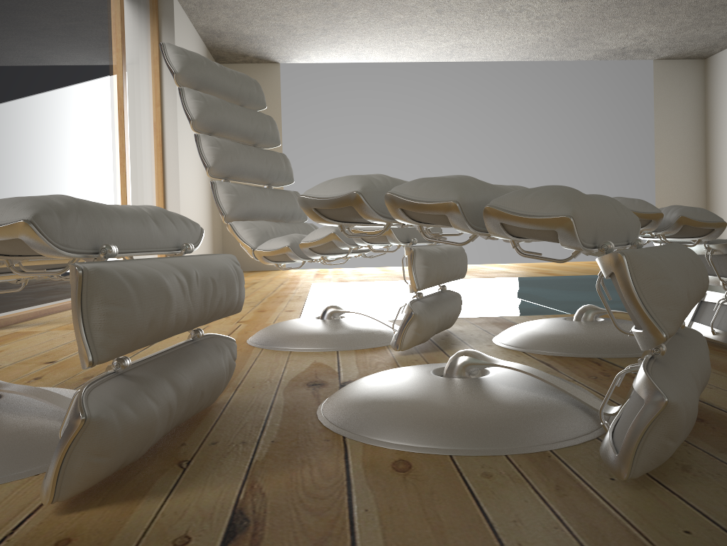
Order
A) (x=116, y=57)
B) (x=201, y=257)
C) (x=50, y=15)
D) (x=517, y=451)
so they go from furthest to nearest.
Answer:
(x=116, y=57) > (x=50, y=15) > (x=201, y=257) > (x=517, y=451)

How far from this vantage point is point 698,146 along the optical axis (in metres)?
7.78

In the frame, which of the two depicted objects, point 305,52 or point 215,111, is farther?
point 305,52

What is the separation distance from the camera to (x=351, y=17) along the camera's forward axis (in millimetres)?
5992

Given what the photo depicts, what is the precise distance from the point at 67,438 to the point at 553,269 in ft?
19.1

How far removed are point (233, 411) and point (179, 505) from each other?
43 centimetres

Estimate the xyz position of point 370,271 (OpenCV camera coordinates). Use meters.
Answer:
(0.07, 0.18, 6.51)

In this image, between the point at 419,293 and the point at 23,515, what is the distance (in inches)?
48.8

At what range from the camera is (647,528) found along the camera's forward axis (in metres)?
0.68

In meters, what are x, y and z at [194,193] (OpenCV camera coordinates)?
(-1.60, -0.57, 5.93)

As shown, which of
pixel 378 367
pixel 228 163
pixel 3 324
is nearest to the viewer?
pixel 378 367

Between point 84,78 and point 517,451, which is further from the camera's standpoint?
point 84,78

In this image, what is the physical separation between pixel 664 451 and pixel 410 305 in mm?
1009

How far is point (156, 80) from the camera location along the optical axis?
5270 millimetres

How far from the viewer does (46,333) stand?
2.41 metres

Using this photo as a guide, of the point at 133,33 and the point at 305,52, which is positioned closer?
the point at 133,33

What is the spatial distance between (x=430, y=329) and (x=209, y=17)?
5.03 metres

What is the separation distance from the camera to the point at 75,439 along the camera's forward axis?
29.4 inches

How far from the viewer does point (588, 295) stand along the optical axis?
3.35m

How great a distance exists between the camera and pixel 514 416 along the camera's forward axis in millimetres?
990

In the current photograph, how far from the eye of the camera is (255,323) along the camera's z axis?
252 cm

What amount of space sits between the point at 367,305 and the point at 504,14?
160 inches

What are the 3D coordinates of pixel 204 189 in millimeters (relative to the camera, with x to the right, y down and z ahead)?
(-1631, -663, 6468)
